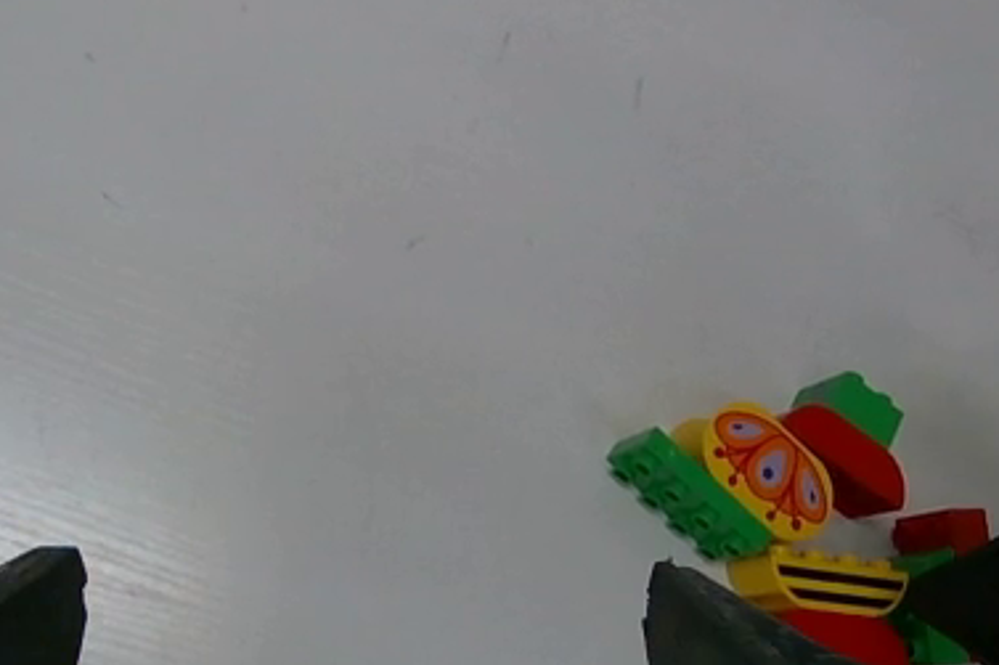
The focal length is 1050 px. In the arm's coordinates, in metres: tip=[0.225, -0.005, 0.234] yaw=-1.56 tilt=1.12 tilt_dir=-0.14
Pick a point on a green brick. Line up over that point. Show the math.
Green brick: at (867, 409)
Spot straight below the gripper: (195, 646)
Error right in the image ≈ 0.261 m
Error up in the image ≈ 0.098 m
Image right, in the arm's axes = (cos(yaw), sin(yaw)) = (cos(-1.56), sin(-1.56)) = (0.011, -1.000)
Image up, in the arm's axes = (-sin(yaw), cos(yaw)) = (1.000, 0.011)
Move = error right * image right + error up * image up = 0.261 * (0.011, -1.000) + 0.098 * (1.000, 0.011) = (0.101, -0.260) m
Target = tip + move = (0.225, -0.005) + (0.101, -0.260) = (0.326, -0.265) m
Length of the move = sqrt(0.101^2 + (-0.260)^2) = 0.279 m
Lined up already (within 0.02 m)? 0.279 >= 0.02, so no
